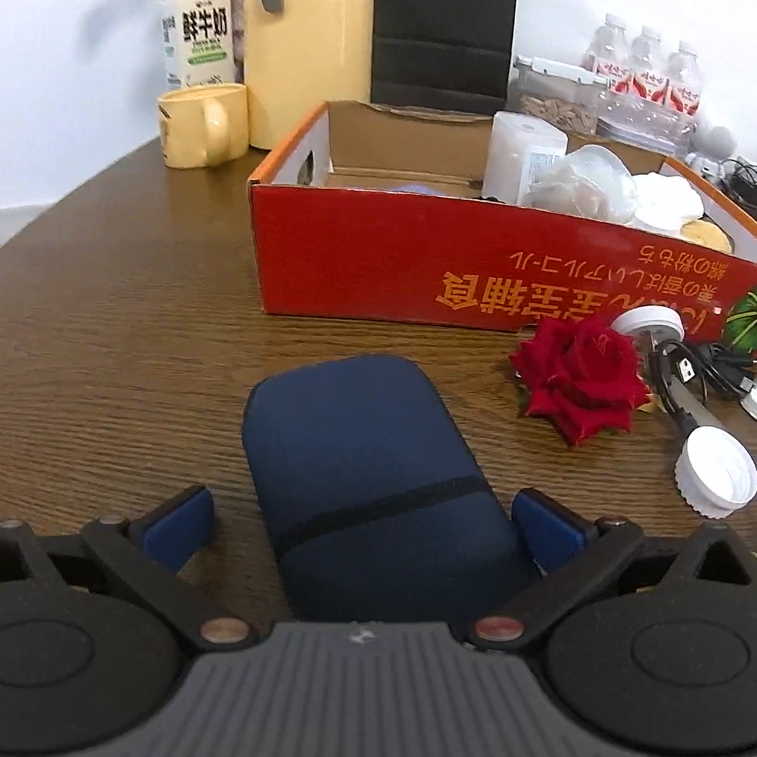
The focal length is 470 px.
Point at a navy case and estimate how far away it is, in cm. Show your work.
Location: (361, 461)
Opposite edges: (265, 526), (478, 465)
Apparent span = sqrt((478 - 265)^2 + (526 - 465)^2) = 222 px
Actual span ≈ 6.8 cm
Depth = focal length * actual span / apparent span = 470 * 6.8 / 222 = 14.4 cm
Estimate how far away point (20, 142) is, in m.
0.70
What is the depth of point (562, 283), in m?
0.21
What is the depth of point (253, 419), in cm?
15.8
